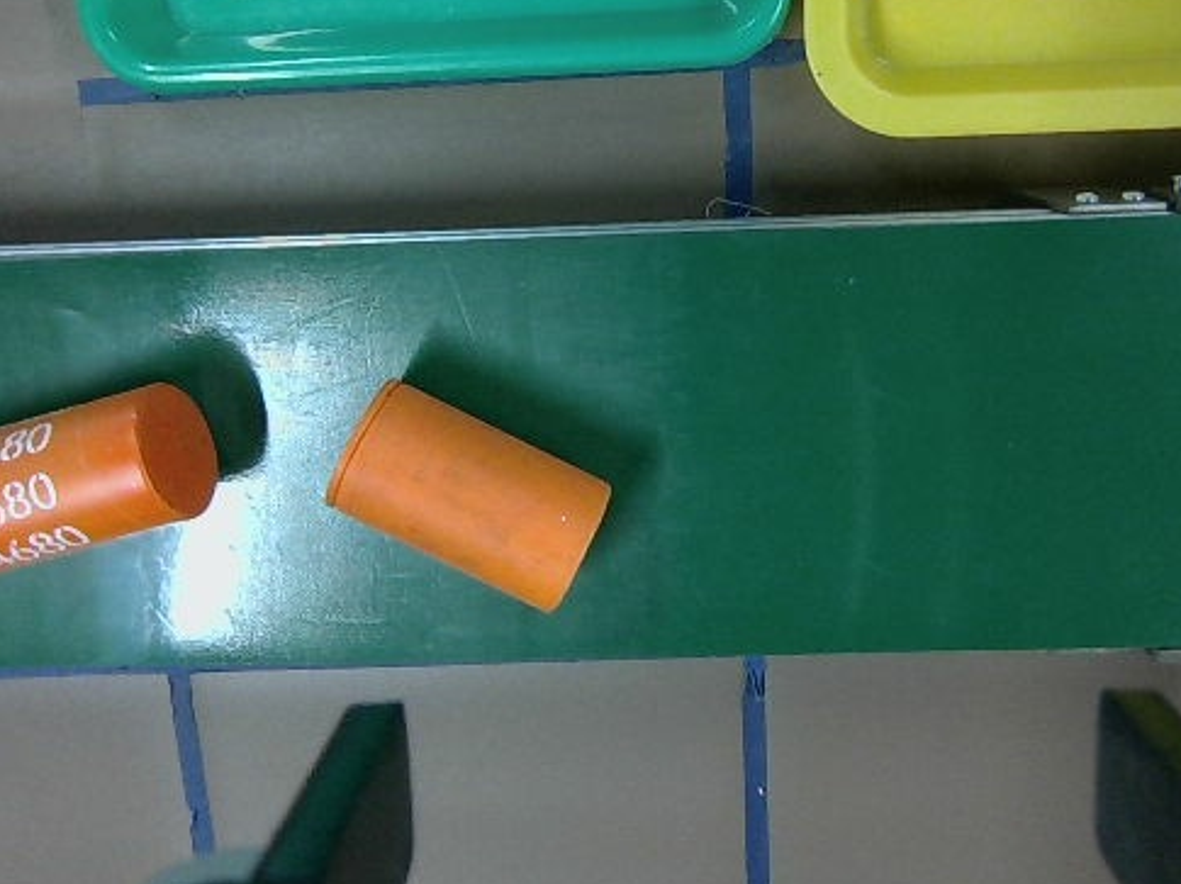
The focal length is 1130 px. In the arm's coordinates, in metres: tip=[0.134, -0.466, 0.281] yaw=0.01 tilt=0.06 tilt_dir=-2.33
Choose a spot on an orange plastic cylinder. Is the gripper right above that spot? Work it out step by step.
Orange plastic cylinder: at (49, 485)
Spot straight below the gripper: (725, 388)
Offset right in the image ≈ -0.214 m
Offset up in the image ≈ -0.022 m
Image right, in the arm's axes = (cos(yaw), sin(yaw)) = (cos(0.01), sin(0.01)) = (1.000, 0.010)
Image up, in the arm's axes = (-sin(yaw), cos(yaw)) = (-0.010, 1.000)
Move = offset right × image right + offset up × image up = -0.214 × (1.000, 0.010) + (-0.022) × (-0.010, 1.000) = (-0.214, -0.024) m
New position = tip + move = (0.134, -0.466) + (-0.214, -0.024) = (-0.080, -0.490) m
Length of the move = √((-0.214)² + (-0.024)²) = 0.215 m
Lined up (within 0.02 m)? 0.215 ≥ 0.02, so no
